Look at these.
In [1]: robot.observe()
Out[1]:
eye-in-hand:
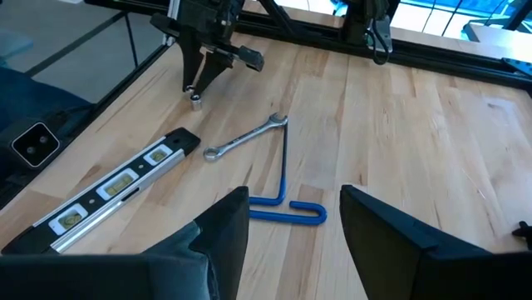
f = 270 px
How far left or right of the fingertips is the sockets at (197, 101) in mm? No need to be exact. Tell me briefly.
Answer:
Around 127 mm left.
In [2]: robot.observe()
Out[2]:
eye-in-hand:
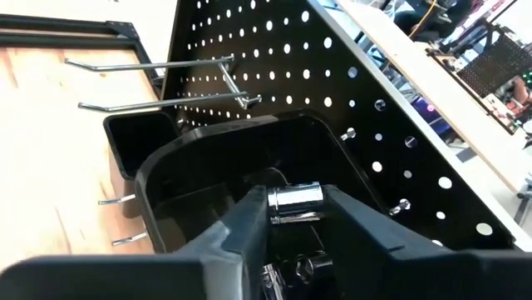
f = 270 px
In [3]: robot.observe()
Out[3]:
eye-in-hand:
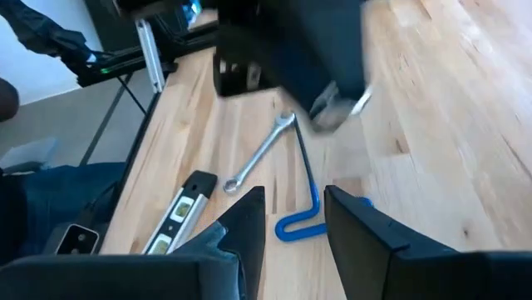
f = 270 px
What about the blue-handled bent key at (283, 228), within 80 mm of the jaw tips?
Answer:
no
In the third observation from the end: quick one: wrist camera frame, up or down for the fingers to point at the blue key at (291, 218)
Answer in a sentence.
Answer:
Head down to aim at the blue key at (291, 218).
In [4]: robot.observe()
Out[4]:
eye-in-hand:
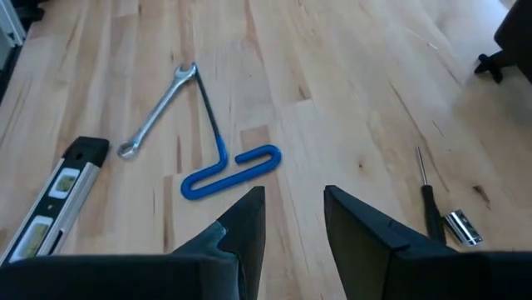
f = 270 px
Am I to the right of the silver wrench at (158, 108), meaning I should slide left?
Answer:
yes
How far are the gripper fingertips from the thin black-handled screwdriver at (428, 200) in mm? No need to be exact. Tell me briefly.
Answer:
181 mm away.
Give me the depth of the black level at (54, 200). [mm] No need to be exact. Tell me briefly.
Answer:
Approximately 269 mm.
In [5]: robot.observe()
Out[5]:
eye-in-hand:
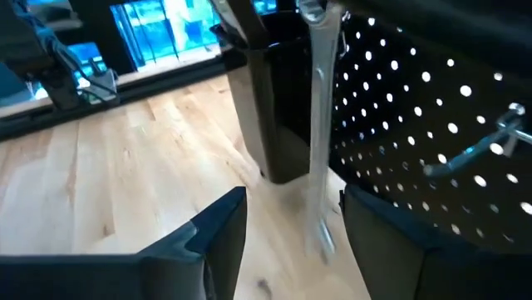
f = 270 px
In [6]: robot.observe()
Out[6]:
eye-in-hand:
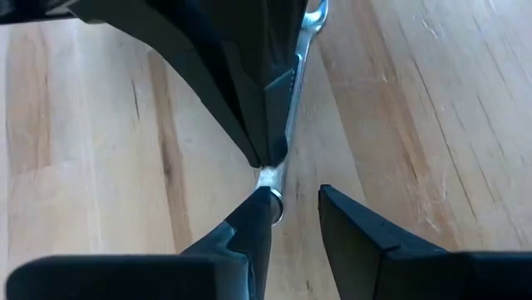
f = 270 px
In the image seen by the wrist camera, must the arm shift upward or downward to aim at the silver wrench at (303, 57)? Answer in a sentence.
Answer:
Go up to aim at the silver wrench at (303, 57).
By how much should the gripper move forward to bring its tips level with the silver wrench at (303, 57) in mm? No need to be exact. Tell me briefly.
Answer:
Around 38 mm to go.
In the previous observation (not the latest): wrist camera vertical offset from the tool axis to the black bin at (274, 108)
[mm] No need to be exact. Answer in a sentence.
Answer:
I'd say 14 mm up.
